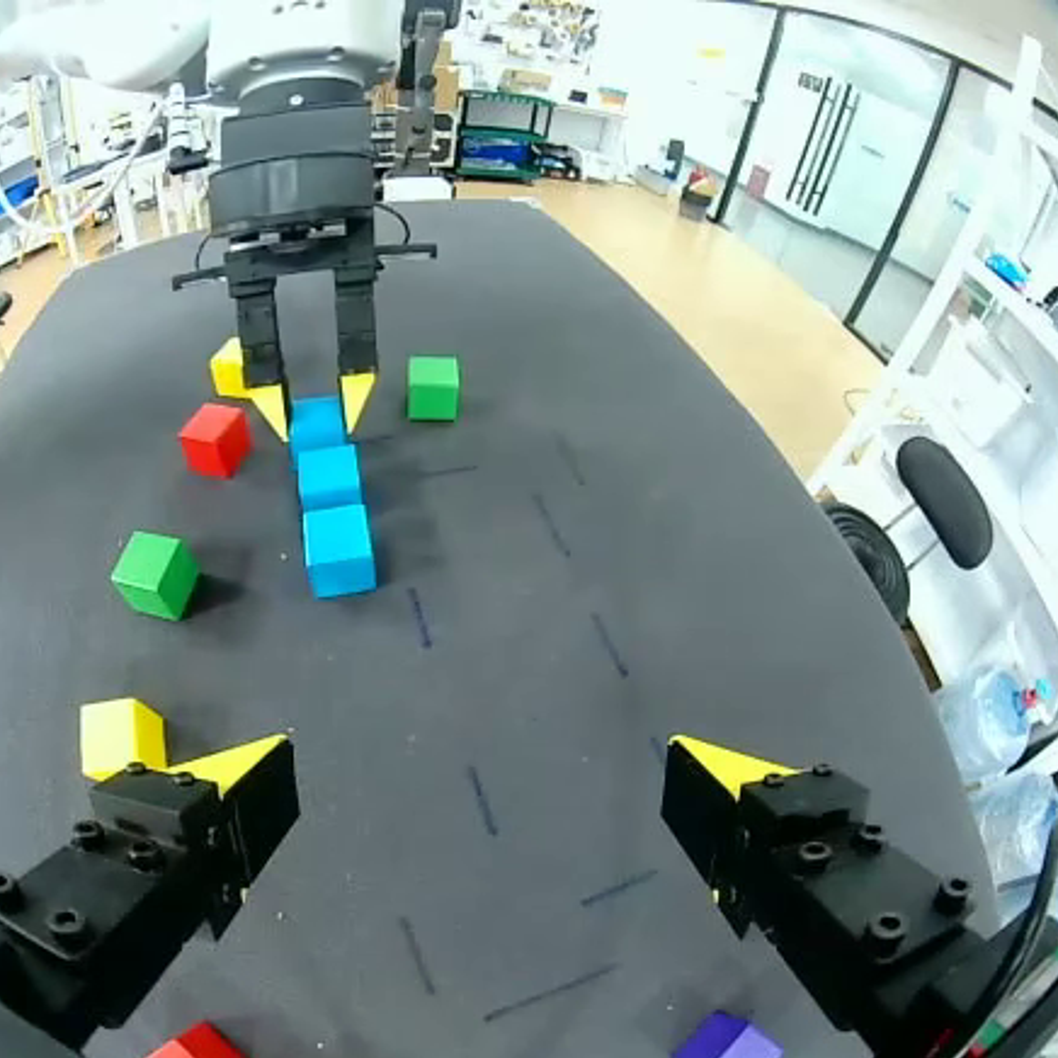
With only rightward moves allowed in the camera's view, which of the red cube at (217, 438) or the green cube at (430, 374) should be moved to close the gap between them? the red cube
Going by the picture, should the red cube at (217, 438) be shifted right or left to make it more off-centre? left
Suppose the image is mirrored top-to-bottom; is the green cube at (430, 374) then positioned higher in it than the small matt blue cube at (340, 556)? no
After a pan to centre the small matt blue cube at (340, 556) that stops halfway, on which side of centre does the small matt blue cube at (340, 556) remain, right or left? left
